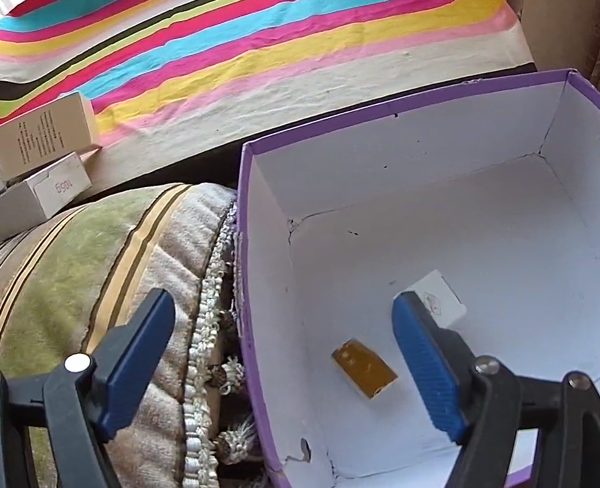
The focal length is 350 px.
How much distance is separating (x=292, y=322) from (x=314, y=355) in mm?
35

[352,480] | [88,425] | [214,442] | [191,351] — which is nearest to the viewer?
[88,425]

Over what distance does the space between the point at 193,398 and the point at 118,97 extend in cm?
33.3

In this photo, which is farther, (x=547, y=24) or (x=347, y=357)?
(x=547, y=24)

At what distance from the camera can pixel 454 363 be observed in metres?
0.08

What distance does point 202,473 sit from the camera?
0.11 m

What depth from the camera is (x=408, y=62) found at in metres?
0.26

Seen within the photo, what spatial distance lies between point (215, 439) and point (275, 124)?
0.21 m

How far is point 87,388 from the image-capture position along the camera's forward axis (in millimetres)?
68

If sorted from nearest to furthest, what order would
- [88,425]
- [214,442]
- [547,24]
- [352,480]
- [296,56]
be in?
[88,425]
[214,442]
[352,480]
[296,56]
[547,24]

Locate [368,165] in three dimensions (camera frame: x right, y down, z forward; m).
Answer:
(0.057, -0.064, 0.279)

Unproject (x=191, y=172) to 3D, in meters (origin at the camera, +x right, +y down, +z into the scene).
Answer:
(-0.083, -0.053, 0.253)

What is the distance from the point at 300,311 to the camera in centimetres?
28.9

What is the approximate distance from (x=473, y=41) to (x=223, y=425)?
1.155 ft

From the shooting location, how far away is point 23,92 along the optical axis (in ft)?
1.48

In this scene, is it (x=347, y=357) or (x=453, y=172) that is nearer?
(x=347, y=357)

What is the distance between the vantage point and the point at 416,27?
280 millimetres

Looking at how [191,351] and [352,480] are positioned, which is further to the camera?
[352,480]

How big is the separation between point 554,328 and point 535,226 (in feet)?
0.32

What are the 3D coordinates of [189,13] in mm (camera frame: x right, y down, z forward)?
(-161, -334, 412)

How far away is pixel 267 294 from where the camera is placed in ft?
0.72

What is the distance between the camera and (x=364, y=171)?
0.939 feet

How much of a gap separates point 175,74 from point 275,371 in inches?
11.94
